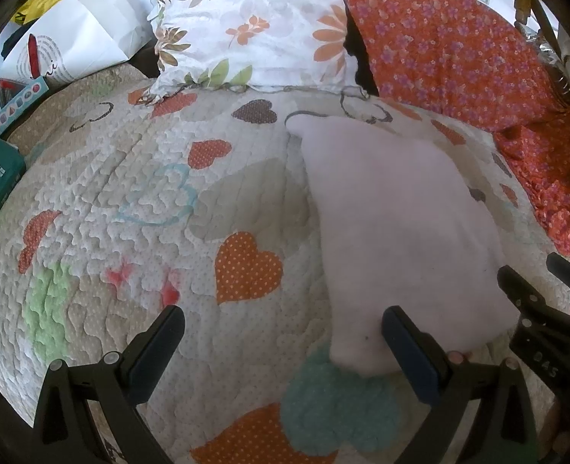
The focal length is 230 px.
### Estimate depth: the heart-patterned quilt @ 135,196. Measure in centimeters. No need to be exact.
22 centimeters

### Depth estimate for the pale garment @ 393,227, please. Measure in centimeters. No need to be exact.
15 centimeters

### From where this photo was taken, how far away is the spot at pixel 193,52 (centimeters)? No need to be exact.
33 centimeters

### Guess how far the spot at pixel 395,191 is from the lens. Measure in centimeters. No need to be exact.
17 centimeters

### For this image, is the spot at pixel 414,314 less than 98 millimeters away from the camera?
no

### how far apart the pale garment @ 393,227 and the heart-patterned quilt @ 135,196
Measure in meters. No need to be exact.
0.25 meters

